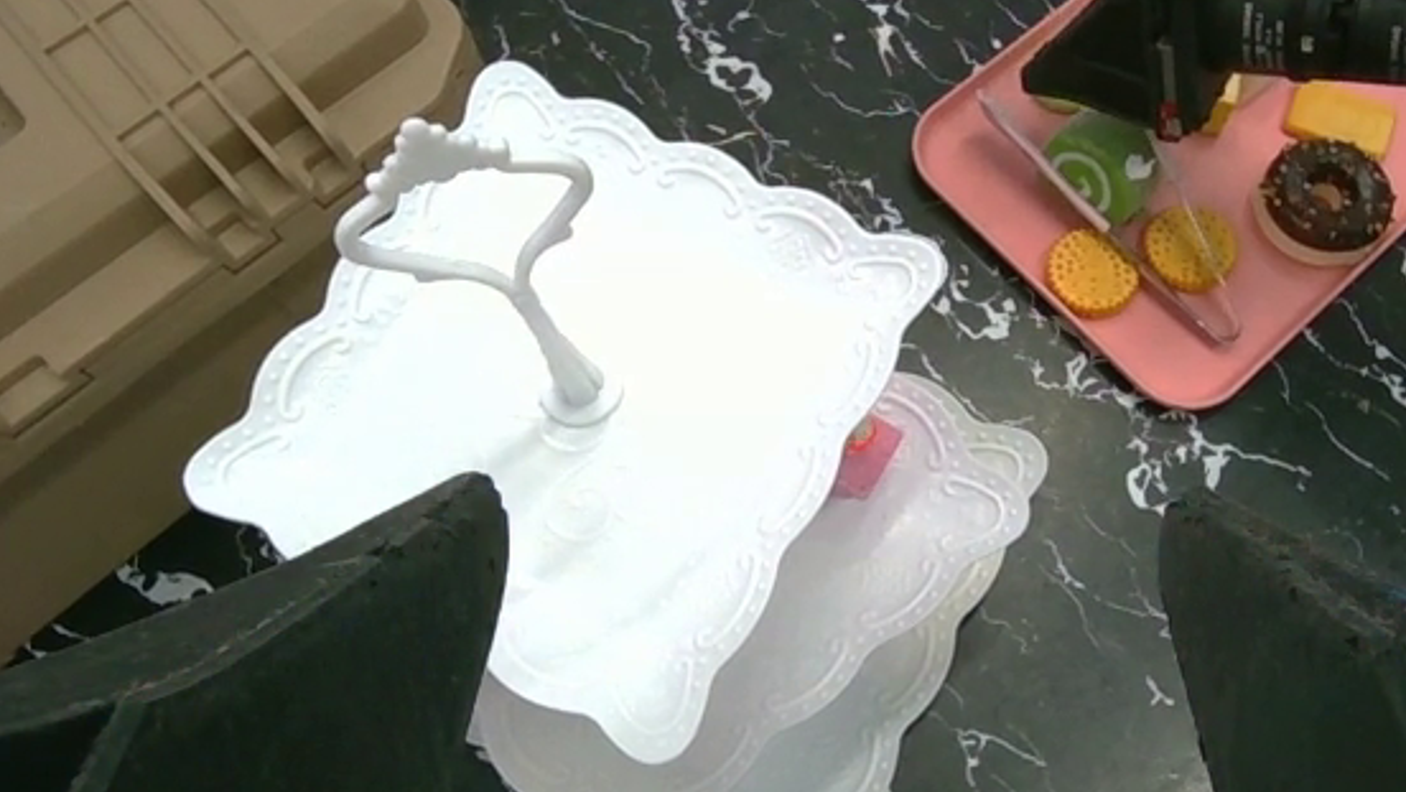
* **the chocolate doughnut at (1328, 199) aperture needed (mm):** 70
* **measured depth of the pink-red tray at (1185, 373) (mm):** 557
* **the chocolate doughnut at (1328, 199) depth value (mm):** 567
